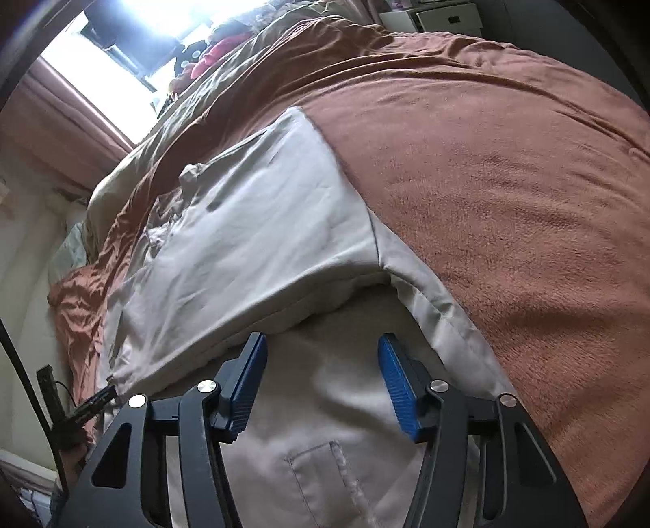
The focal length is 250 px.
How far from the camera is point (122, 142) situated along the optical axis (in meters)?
0.980

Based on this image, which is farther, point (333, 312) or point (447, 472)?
point (333, 312)

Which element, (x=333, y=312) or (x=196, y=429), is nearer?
(x=196, y=429)

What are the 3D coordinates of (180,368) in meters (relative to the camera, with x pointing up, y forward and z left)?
(-0.073, 0.175, 0.113)

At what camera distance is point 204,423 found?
0.202 feet

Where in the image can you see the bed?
(507, 202)

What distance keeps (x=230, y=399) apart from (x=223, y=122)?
0.531 metres

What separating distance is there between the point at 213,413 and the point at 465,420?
3.16 inches

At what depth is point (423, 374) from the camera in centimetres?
8.6

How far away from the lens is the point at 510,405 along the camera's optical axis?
6.2cm

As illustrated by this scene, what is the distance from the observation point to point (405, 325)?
128 millimetres

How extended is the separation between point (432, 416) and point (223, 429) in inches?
2.58

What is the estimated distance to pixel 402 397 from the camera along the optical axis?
83 mm

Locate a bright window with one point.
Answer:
[101, 68]

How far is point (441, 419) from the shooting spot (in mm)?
62

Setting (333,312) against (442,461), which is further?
(333,312)

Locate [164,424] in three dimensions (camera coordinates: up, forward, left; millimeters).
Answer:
(-50, 64, 53)

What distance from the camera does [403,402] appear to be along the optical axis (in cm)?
8.2
